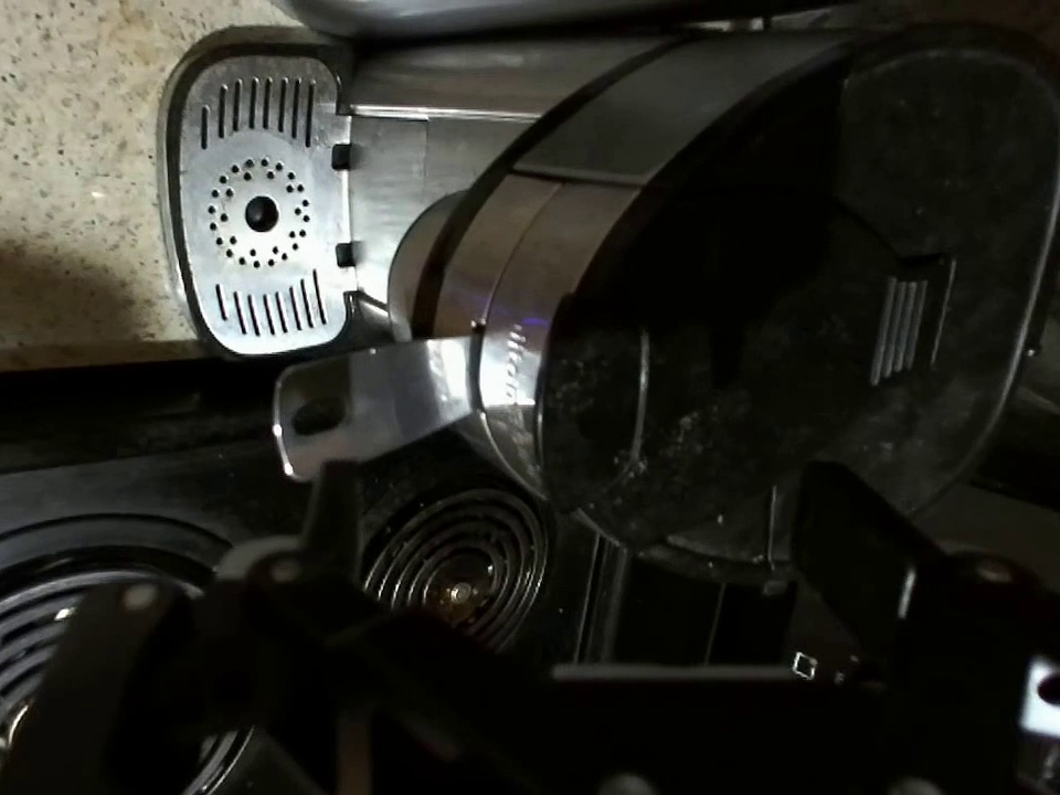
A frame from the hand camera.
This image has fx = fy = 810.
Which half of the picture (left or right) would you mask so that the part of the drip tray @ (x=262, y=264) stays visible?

Right.

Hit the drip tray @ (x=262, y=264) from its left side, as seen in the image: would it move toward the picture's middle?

Yes.

